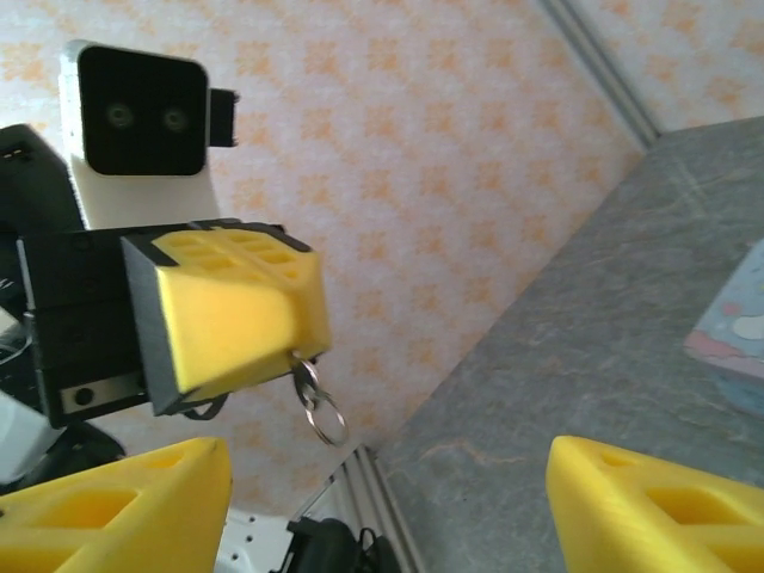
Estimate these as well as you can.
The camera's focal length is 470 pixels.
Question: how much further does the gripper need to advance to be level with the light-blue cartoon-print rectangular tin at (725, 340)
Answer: 8.7 in

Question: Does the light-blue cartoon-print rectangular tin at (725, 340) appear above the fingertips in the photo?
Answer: yes

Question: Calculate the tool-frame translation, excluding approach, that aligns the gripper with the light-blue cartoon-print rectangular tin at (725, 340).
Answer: 9.9 in to the right / 4.6 in down

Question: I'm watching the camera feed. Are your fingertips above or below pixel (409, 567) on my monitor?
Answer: above

